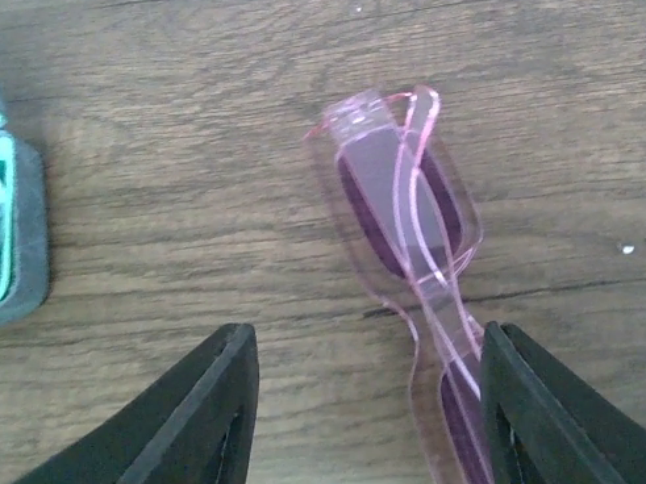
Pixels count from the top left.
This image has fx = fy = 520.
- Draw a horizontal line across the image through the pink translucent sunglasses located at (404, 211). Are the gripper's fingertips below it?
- Yes.
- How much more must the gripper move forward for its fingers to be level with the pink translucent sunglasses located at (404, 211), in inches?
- Roughly 3.0 in.
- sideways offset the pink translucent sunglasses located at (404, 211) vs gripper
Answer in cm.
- 1.2 cm to the right.
